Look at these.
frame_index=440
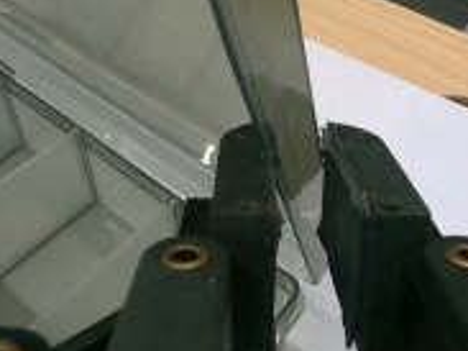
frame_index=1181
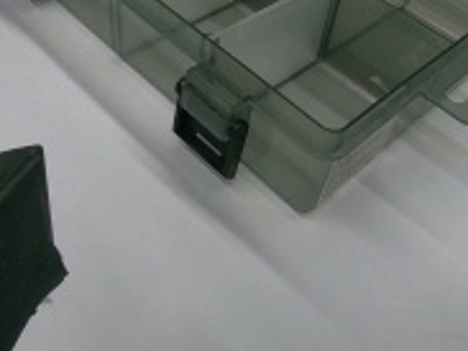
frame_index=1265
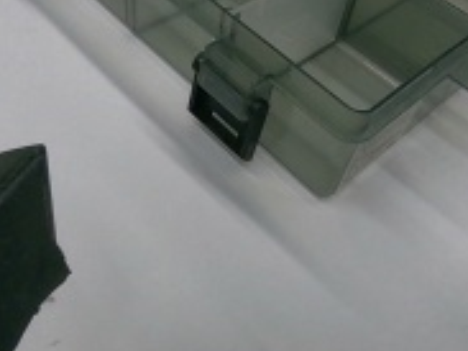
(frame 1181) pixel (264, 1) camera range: 9.1 inches
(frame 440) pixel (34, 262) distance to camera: 8.3 inches
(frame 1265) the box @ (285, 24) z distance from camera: 7.0 inches
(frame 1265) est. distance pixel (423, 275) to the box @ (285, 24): 3.5 inches
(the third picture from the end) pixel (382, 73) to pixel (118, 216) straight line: 6.0 inches
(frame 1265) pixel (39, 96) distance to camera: 7.2 inches
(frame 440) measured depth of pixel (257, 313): 2.8 inches
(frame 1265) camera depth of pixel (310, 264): 6.3 inches
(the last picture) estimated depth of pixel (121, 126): 7.1 inches
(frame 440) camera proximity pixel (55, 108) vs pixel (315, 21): pixel (55, 108)
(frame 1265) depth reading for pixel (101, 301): 5.7 inches
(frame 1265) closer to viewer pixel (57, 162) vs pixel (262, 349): pixel (262, 349)
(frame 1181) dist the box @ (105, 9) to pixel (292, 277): 4.5 inches
